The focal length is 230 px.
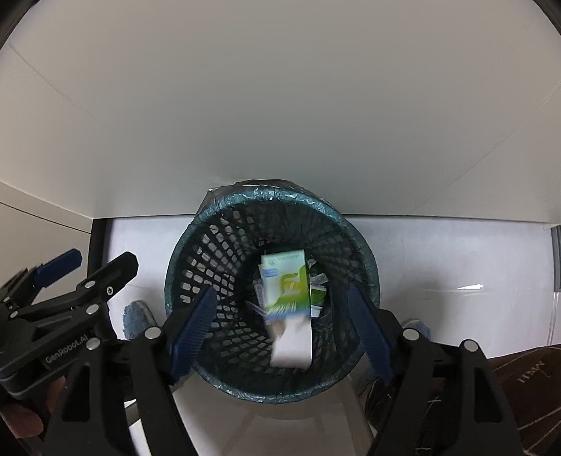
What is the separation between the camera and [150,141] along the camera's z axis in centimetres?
18.8

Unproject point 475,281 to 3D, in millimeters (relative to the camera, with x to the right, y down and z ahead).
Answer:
(530, 143, 432)

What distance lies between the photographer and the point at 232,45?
0.095m

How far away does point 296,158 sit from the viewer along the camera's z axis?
8.93 inches

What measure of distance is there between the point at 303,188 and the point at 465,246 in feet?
1.670

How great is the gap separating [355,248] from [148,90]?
0.867 ft

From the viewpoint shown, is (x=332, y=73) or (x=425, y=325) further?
(x=425, y=325)

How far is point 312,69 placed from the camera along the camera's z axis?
0.374 ft

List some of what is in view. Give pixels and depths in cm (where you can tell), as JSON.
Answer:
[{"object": "blue slipper", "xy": [136, 319], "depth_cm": 48.3}, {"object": "teal mesh waste basket", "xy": [191, 249]}]

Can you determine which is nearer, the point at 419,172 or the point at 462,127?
the point at 462,127

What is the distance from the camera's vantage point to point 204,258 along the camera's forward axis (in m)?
0.337

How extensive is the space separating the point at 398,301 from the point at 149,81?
1.890 feet

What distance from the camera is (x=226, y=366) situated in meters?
0.277

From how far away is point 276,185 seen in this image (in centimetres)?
28.6

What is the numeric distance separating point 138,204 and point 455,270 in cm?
75.9

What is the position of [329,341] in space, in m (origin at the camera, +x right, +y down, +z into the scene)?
(0.075, 0.175, 0.312)

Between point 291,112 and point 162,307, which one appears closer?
point 291,112

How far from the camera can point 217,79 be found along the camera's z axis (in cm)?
12.2
